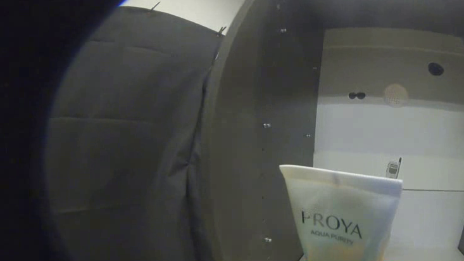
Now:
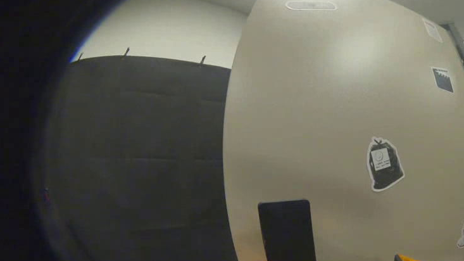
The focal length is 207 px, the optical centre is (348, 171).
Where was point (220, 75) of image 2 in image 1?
[165, 23]
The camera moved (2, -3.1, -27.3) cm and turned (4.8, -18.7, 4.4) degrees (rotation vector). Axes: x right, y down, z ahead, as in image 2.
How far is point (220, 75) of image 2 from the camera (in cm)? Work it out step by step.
Match in image 1: (165, 23)
Lens distortion: too large to triangulate
Depth by eye ~ 95.4 cm
